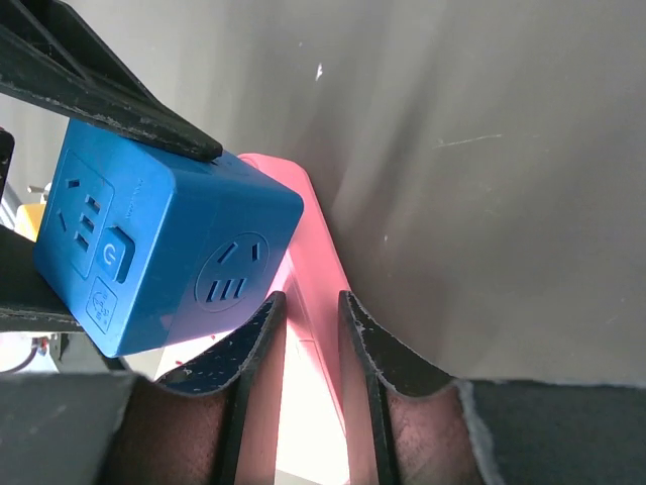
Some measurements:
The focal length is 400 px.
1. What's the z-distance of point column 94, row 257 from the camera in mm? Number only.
116
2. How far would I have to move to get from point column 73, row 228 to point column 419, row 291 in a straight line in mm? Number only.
124
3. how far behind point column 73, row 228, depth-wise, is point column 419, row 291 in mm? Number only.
36
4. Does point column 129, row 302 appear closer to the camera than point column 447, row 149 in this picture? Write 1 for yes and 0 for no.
1
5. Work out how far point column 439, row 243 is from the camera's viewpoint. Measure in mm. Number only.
149
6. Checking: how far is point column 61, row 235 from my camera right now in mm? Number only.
126
